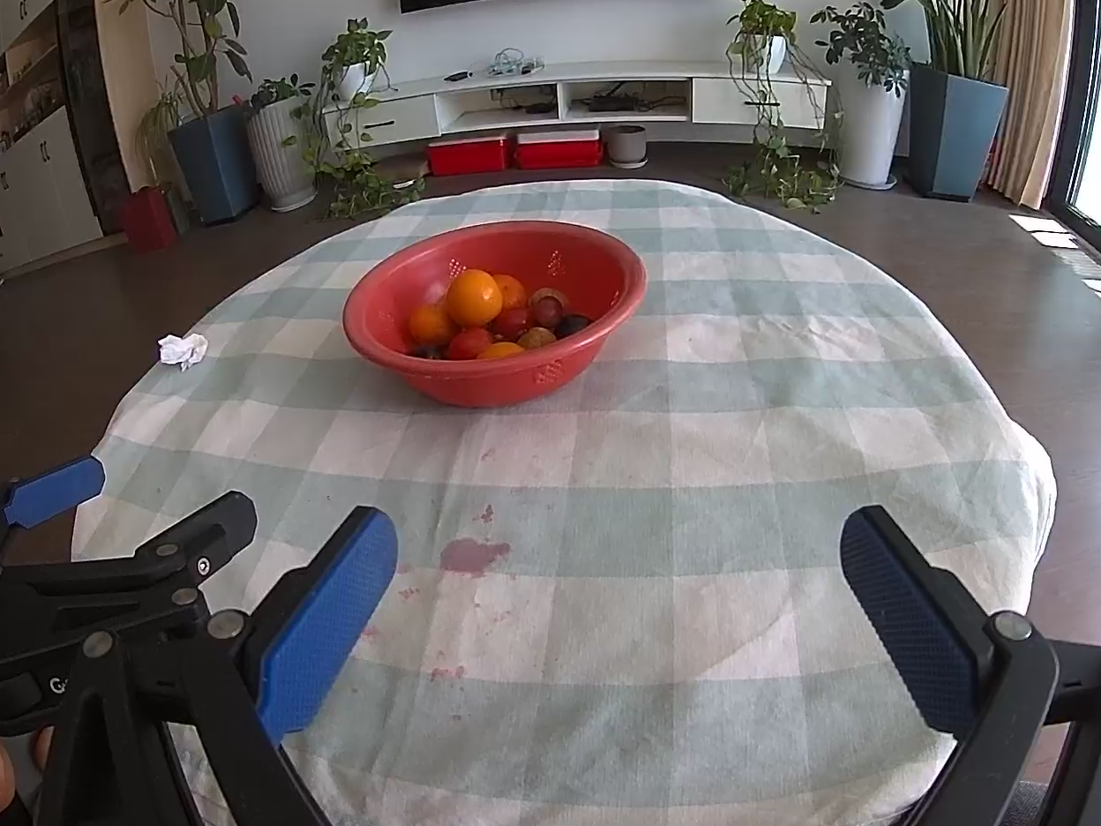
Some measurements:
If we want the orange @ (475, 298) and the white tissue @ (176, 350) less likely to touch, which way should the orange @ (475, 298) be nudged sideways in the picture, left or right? Right
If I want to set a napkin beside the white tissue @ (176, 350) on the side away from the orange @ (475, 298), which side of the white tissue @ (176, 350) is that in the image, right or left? Left
